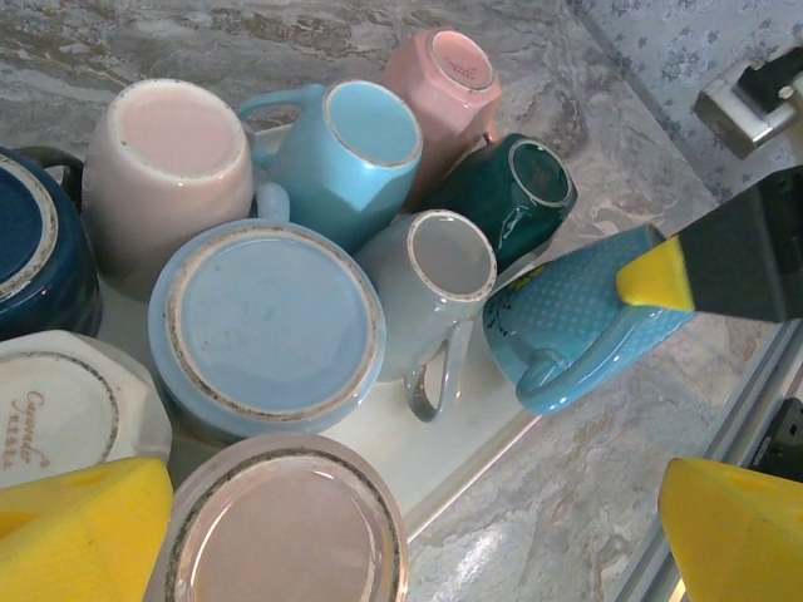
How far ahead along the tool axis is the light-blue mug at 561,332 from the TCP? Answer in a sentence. In the pointing direction, the distance still to close between the jaws and the light-blue mug at 561,332 is 16.4 cm.
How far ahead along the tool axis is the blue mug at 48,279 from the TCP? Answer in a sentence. In the pointing direction, the distance still to close between the jaws and the blue mug at 48,279 is 9.6 cm.
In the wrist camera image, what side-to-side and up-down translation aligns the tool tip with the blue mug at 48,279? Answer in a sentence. To face the blue mug at 48,279 head-on, the hand should translate 13.5 cm to the left and 0.2 cm up.
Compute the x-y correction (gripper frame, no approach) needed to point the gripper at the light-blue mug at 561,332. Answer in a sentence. Aligning the claw with the light-blue mug at 561,332 in the gripper's own frame takes 8.0 cm to the right and 5.8 cm down.
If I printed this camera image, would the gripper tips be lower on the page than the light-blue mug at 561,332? Yes.
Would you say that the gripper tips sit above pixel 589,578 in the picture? Yes.
